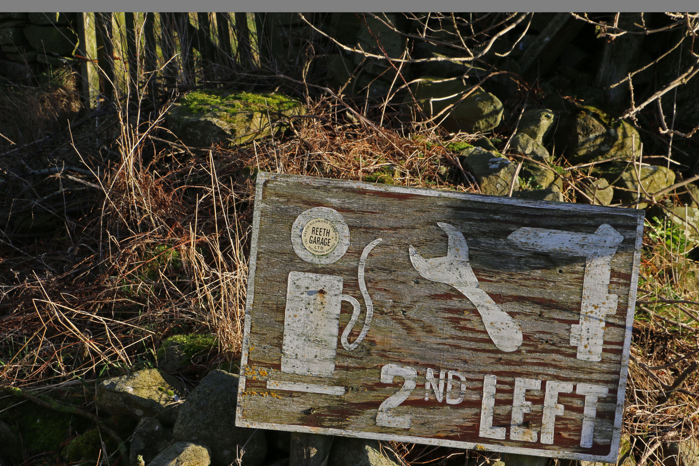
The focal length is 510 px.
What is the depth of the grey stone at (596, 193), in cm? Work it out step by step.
Opposite edges: (579, 193), (613, 193)
Actual span ≈ 27.6 cm
Span in the image = 613 - 579 = 34 px
Distance = focal length × actual span / span in the image = 510 × 27.6 / 34 = 414.0 cm
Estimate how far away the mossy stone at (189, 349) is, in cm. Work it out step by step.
Opposite edges: (156, 355), (215, 346)
Actual span ≈ 32.9 cm
Span in the image = √((215 - 156)² + (355 - 346)²) = 60 px
Distance = focal length × actual span / span in the image = 510 × 32.9 / 60 = 279.6 cm
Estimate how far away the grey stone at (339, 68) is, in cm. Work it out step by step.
Opposite edges: (329, 58), (350, 78)
Actual span ≈ 27.9 cm
Span in the image = √((350 - 329)² + (78 - 58)²) = 29 px
Distance = focal length × actual span / span in the image = 510 × 27.9 / 29 = 490.7 cm
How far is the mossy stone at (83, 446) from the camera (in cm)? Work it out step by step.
Opposite edges: (65, 448), (101, 448)
Actual span ≈ 17.0 cm
Span in the image = 101 - 65 = 36 px
Distance = focal length × actual span / span in the image = 510 × 17.0 / 36 = 240.8 cm
